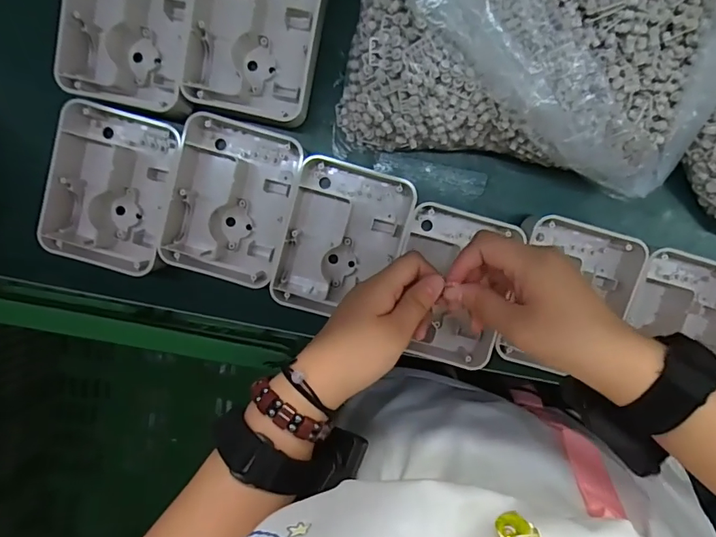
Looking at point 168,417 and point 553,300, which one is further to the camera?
point 168,417

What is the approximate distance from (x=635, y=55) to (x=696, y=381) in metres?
0.235

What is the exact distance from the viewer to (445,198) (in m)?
0.427

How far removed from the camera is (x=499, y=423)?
360 millimetres

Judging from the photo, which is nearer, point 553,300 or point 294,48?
point 553,300

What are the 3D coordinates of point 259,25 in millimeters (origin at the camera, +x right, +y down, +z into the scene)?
(-82, -204, 388)

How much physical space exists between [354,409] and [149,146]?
29.6cm

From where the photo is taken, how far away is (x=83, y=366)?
0.772 metres

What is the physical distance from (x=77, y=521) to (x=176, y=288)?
0.475 meters

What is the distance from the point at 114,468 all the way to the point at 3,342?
0.328 m

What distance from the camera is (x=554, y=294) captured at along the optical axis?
260mm

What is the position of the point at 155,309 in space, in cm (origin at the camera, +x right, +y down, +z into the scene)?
(-19.1, 3.8, 43.6)

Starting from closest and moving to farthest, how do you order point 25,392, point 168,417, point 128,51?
point 128,51
point 25,392
point 168,417

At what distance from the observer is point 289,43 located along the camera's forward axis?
39.4cm

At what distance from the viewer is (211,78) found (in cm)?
39.9

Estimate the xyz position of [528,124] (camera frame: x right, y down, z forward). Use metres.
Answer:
(0.124, -0.105, 0.338)

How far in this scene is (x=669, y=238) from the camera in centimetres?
42.3

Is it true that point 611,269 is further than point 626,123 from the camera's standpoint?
Yes

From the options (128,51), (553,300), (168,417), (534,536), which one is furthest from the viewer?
(168,417)

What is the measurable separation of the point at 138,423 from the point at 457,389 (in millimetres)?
613

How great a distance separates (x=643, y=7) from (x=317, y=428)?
1.219 ft

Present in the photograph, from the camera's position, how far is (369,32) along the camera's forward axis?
353 millimetres

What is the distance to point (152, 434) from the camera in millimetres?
810
